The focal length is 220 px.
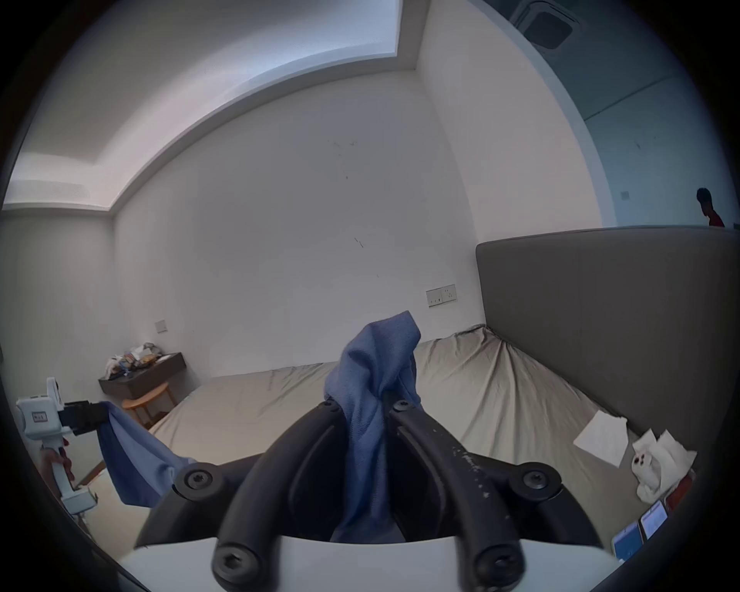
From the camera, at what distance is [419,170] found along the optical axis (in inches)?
43.64

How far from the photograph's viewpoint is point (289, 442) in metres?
0.061

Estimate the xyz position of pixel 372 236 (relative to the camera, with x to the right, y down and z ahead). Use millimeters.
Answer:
(12, -328, 1172)

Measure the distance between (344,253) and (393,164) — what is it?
59.2cm

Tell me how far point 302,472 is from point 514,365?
37.62 inches

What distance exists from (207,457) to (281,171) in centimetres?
149.2

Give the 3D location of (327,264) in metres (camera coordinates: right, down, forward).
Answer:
(-0.237, -0.179, 1.197)

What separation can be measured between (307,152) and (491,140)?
1008mm

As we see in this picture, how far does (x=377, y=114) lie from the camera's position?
1.054 metres

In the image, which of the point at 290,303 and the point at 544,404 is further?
the point at 290,303

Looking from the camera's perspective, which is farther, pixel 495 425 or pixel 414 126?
pixel 414 126

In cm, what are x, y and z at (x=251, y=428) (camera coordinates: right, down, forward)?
(-49.8, 55.1, 72.4)

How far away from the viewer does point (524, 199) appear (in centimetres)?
65.5

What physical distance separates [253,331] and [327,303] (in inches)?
21.09

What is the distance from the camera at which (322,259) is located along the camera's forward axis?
1.193 metres

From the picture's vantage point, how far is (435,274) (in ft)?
3.915

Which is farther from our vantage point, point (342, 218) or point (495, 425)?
point (342, 218)

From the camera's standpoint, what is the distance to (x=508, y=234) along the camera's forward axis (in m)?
0.835

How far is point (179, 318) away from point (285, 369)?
97.4 centimetres

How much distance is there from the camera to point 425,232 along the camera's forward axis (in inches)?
45.71

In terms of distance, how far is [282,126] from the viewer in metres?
1.066
